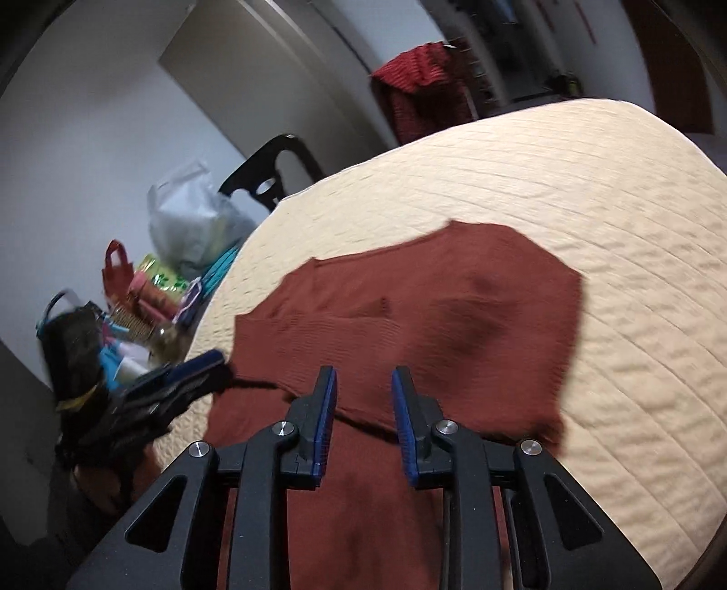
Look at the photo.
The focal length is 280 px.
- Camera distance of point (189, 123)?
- 85.8 cm
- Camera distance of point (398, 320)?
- 20.4 cm
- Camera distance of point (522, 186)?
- 23.2 cm
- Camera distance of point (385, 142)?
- 93.5 cm
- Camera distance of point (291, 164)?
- 77.2 cm
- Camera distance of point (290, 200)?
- 68.5 cm
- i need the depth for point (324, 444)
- 7.8 cm
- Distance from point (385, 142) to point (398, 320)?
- 96.7 cm
